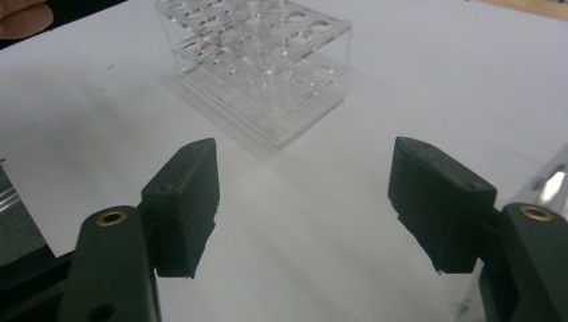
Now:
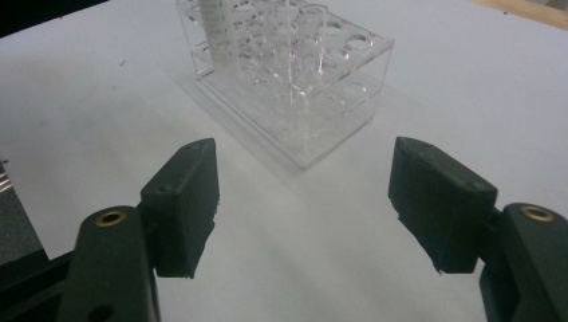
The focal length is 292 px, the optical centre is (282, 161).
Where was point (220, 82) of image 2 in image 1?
[201, 77]
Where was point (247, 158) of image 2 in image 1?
[227, 142]
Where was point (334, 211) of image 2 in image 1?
[308, 181]
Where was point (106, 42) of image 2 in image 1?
[94, 49]
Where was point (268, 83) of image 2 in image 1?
[240, 68]
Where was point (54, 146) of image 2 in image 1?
[48, 144]
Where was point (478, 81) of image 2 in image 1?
[442, 60]
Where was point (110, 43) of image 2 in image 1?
[98, 50]
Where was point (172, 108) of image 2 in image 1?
[157, 103]
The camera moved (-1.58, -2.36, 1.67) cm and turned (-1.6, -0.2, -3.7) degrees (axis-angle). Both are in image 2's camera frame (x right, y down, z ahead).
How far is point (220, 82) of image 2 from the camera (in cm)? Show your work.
Same point in image 1: (201, 77)
Lens distortion: small
Corrected for the turn = (201, 77) rotated by (1.6, 0.2, 3.7) degrees = (207, 63)
Shift in y = 63 - 82 = -19 px
Pixels from centre = 63 - 161 = -98 px
Depth = (focal length * move down - pixels from centre * move ahead) / shift = (292 * (-2.36) - (-98) * 1.67) / (-19) = (-689.12 - (-163.66)) / (-19) = -525.46 / (-19) = 27.7 cm
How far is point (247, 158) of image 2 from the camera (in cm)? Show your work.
Same point in image 1: (227, 142)
Lens distortion: small
Corrected for the turn = (227, 142) rotated by (1.6, 0.2, 3.7) degrees = (230, 130)
Shift in y = 130 - 158 = -28 px
Pixels from centre = 130 - 161 = -31 px
Depth = (focal length * move down - pixels from centre * move ahead) / shift = (292 * (-2.36) - (-31) * 1.67) / (-28) = (-689.12 - (-51.77)) / (-28) = -637.35 / (-28) = 22.8 cm
